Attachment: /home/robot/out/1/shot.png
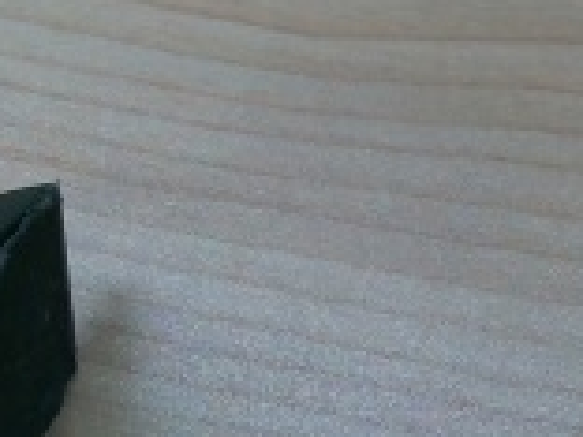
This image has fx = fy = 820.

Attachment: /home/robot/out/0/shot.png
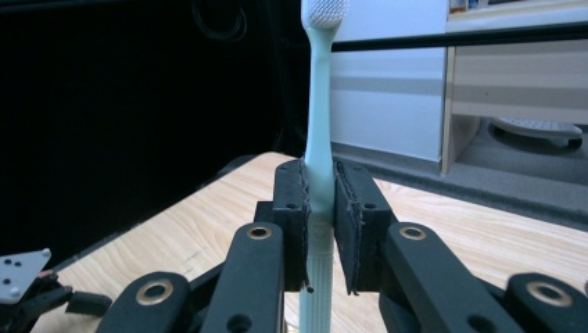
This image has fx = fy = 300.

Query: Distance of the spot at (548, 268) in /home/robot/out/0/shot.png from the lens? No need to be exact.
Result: ~12 in.
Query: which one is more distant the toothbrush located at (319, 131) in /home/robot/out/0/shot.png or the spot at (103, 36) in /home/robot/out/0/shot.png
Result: The spot at (103, 36) in /home/robot/out/0/shot.png.
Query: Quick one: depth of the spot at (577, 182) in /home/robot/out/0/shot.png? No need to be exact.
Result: ~55 in.
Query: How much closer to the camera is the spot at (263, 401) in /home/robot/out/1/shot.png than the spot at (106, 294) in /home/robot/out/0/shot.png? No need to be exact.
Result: 10 in.
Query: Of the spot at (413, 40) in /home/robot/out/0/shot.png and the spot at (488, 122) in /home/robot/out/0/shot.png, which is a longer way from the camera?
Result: The spot at (488, 122) in /home/robot/out/0/shot.png.
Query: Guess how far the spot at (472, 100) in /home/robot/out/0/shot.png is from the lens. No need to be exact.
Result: ~53 in.
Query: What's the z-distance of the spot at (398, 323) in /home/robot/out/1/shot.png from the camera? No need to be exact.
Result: ~4 in.
